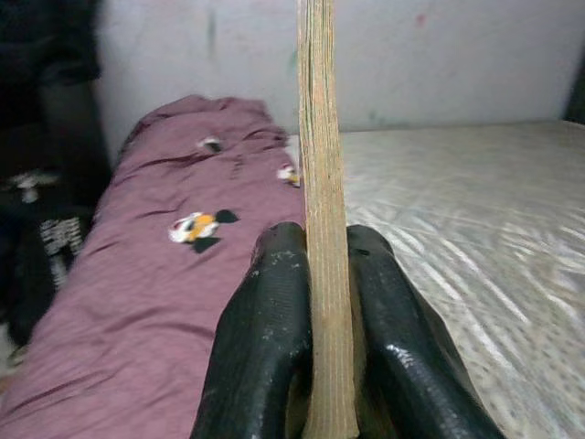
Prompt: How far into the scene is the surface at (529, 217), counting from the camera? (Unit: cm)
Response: 79.5 cm

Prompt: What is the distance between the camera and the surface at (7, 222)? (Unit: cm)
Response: 98.3 cm

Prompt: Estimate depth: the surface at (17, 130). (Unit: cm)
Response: 90.1 cm

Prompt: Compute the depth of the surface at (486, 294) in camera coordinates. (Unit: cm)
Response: 57.2 cm

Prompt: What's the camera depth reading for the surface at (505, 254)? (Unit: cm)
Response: 67.0 cm

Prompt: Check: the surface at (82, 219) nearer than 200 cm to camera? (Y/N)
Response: Y

